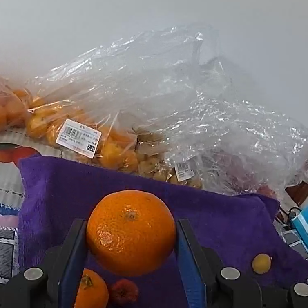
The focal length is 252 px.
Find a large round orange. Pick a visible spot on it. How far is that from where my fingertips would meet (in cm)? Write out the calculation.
Where the fingertips would meet: pixel (130, 227), depth ≈ 13.1 cm
Large round orange: pixel (131, 233), depth ≈ 10.2 cm
Forward = object depth − fingertip depth = 10.2 − 13.1 = -2.9 cm
Right of the fingertips ≈ 0.0 cm
Down from the fingertips ≈ -0.5 cm
Total distance = √(forward² + right² + down²) = √((-2.9)² + 0.0² + (-0.5)²) = 2.9 cm
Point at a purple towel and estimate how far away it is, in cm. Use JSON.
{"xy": [221, 221], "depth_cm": 33.9}
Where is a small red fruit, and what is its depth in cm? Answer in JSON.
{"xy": [124, 292], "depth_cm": 17.9}
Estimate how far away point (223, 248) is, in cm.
29.2
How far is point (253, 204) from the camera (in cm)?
36.1
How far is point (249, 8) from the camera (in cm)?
35.5
